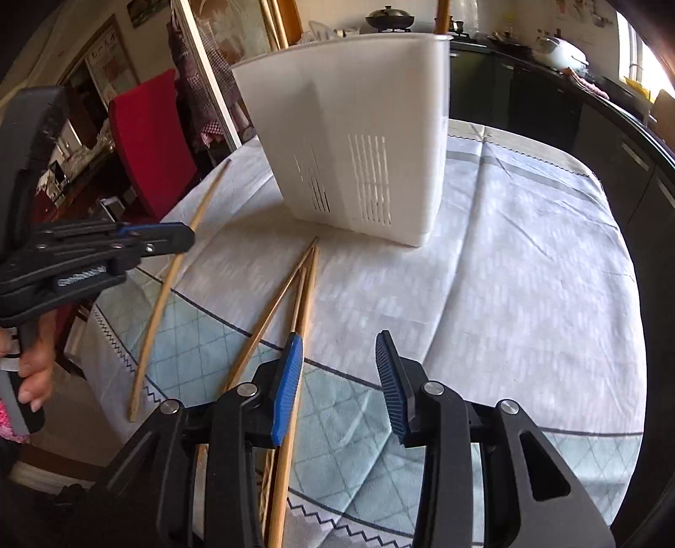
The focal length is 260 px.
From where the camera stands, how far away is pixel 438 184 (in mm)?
155

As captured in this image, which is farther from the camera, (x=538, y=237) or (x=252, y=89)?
(x=538, y=237)

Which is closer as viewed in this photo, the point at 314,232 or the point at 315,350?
the point at 315,350

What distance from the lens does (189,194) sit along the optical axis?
34.3 cm

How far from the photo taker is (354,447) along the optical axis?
127 millimetres

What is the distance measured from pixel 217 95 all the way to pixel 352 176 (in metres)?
0.83

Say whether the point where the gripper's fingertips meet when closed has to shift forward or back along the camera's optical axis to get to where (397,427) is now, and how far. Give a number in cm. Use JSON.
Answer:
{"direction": "back", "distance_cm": 5.7}

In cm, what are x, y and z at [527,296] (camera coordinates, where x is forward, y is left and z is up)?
(15.7, -14.6, -1.4)

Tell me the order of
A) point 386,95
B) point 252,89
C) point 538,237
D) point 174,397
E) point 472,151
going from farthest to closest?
point 472,151 → point 538,237 → point 174,397 → point 252,89 → point 386,95

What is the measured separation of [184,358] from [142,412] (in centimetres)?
6.9

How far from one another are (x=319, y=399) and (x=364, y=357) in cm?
3.9

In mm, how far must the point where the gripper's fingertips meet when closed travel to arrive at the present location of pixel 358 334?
43

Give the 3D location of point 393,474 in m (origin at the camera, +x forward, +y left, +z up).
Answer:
(0.113, -0.033, -0.111)

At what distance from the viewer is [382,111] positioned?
118 millimetres

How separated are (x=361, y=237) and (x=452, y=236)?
78mm

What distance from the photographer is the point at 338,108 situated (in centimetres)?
12.7

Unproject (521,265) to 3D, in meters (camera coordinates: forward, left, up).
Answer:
(0.173, -0.152, 0.011)

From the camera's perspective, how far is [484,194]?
225 mm

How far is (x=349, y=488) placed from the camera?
113 mm

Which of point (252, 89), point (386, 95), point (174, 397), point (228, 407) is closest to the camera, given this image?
point (228, 407)

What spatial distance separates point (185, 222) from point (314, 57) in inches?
10.73

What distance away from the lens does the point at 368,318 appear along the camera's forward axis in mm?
175

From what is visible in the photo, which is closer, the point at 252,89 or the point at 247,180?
the point at 252,89

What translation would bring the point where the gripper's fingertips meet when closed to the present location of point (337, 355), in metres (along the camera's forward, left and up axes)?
(0.034, -0.001, -0.014)

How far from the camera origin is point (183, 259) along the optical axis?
0.827ft

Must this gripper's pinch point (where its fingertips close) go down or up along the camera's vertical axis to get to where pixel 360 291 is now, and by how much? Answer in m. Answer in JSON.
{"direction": "up", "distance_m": 0.027}

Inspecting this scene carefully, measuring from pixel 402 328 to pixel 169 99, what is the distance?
4.049 ft
